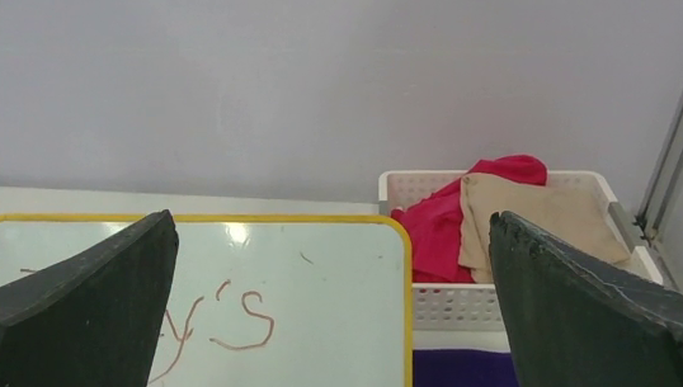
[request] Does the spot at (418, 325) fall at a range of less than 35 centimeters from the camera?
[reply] No
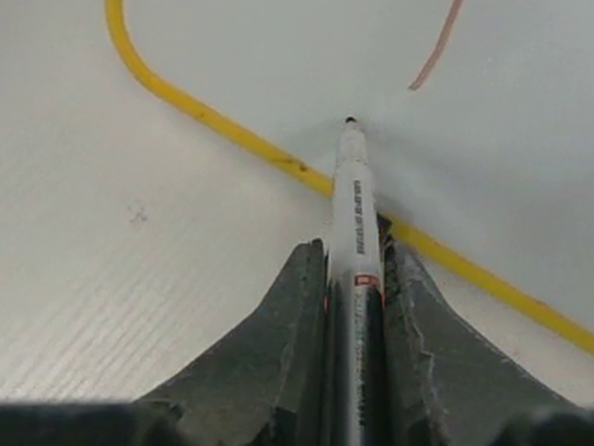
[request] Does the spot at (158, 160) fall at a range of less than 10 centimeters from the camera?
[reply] No
